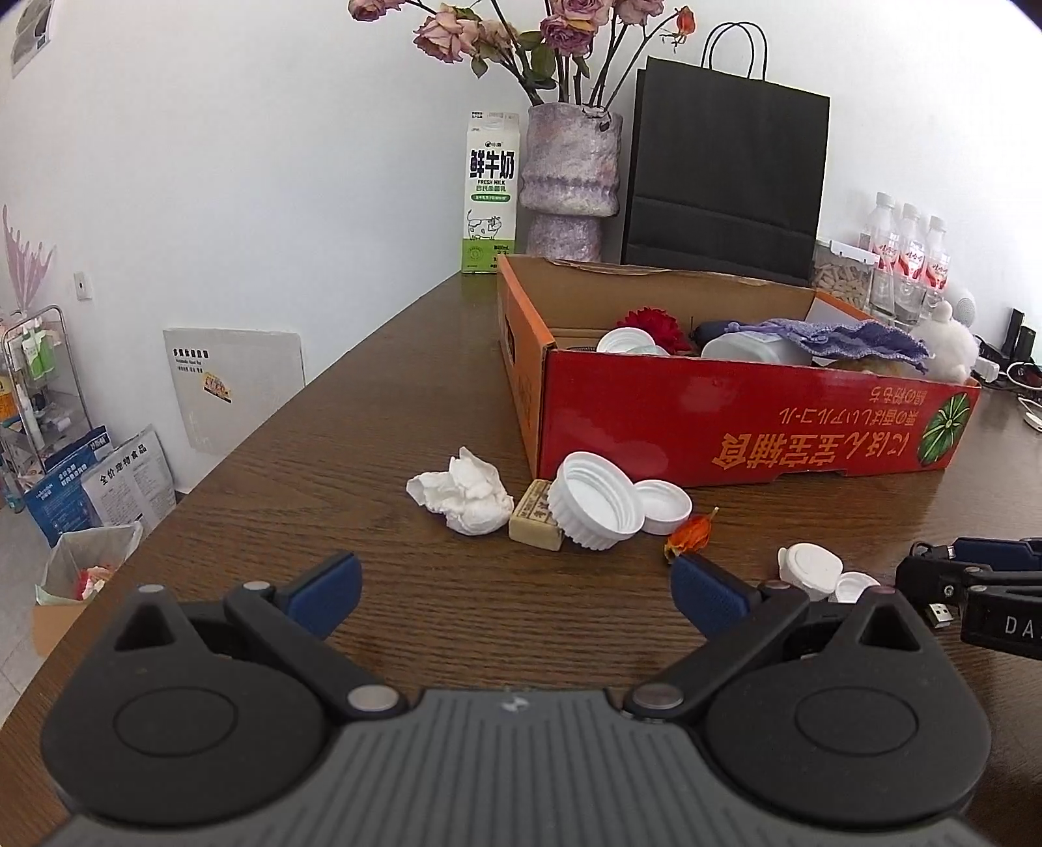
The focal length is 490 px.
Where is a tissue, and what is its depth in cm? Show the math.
Location: (468, 492)
Endpoints: (446, 472), (485, 533)
Size in pixels = √((485 − 446)² + (533 − 472)²) = 72 px
True size ≈ 3.0 cm
Distance = focal length × true size ÷ size in pixels = 490 × 3.0 ÷ 72 = 20.4 cm
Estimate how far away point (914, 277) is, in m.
0.55
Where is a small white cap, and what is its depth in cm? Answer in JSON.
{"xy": [812, 569], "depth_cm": 16.8}
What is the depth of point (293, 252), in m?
0.78
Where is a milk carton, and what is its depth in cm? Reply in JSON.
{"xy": [493, 133], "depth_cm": 55.3}
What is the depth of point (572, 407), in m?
0.20
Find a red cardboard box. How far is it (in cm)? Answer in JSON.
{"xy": [678, 419], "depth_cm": 20.7}
